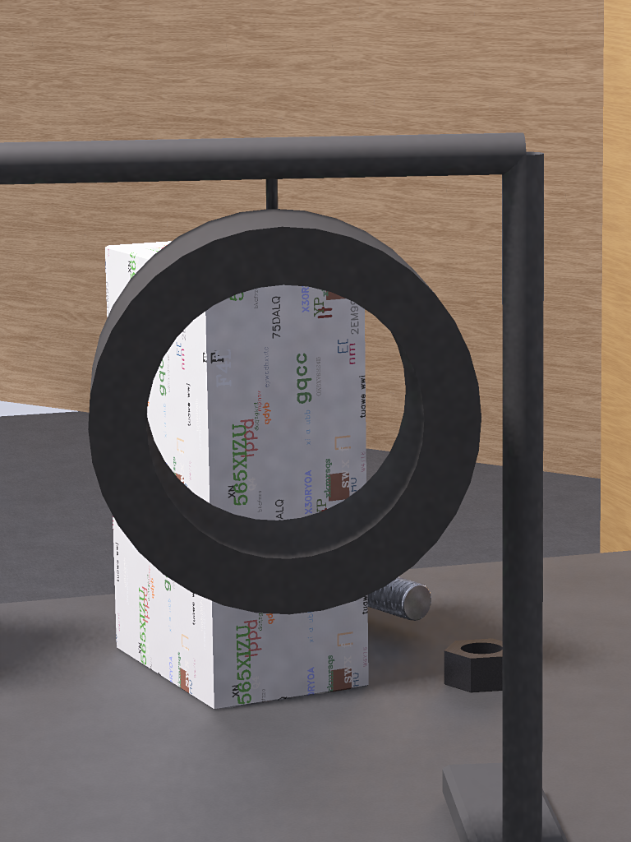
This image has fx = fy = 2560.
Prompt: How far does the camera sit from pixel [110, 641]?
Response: 3.5 feet

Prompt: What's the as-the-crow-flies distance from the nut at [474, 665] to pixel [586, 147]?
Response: 12.5 feet

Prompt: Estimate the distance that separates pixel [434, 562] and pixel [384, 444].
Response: 3.1 feet

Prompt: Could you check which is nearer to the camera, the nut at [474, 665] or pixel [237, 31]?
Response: The nut at [474, 665]

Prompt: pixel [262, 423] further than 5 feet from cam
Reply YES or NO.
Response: NO

